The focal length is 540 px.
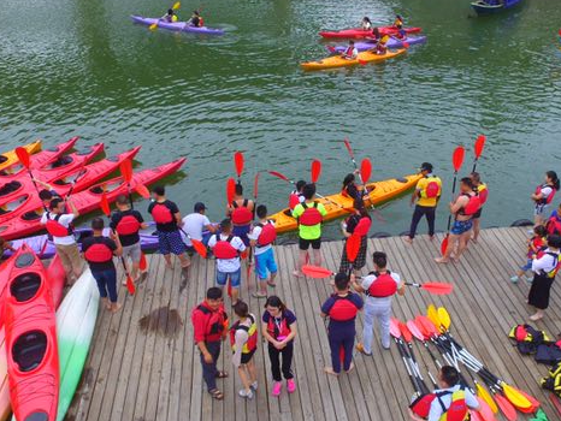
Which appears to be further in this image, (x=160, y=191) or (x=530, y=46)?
(x=530, y=46)

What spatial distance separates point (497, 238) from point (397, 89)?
42.4 feet

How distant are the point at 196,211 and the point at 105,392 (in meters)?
3.76

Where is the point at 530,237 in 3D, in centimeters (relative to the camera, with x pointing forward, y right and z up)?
(1227, 580, -63)

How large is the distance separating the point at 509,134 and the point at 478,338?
12.9 metres

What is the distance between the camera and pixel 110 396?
860 cm

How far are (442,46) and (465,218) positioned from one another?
68.2 ft

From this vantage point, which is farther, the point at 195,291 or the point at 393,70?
the point at 393,70

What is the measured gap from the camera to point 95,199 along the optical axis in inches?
616

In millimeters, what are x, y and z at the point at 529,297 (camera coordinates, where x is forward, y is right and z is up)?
(9783, 4610, -1619)

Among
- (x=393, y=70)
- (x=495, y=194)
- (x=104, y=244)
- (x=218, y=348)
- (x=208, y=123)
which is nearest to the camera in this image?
(x=218, y=348)

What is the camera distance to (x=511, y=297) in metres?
10.4

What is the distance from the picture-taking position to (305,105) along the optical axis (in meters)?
22.6

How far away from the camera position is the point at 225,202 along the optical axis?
54.7 feet

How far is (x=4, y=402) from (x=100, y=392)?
131 cm

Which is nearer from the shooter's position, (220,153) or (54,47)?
(220,153)

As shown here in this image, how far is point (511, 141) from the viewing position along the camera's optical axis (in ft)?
64.3

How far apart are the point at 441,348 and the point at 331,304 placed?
283 centimetres

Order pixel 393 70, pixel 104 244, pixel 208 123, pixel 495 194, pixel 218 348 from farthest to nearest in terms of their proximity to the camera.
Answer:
pixel 393 70 → pixel 208 123 → pixel 495 194 → pixel 104 244 → pixel 218 348

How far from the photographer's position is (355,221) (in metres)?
10.4

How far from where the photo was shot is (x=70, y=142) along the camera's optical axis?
1842 cm

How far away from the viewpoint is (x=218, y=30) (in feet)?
98.6

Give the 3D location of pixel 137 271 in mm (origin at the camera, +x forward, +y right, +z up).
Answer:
(11320, -2895, -1247)
